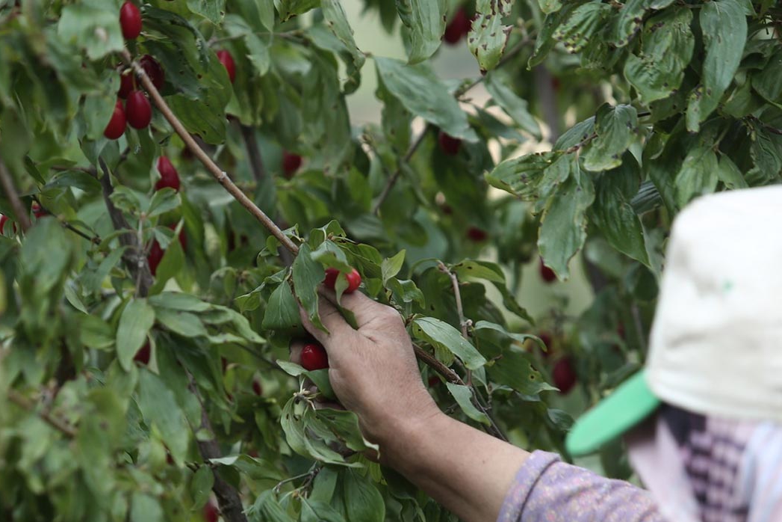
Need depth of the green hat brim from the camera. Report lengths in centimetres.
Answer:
101.6
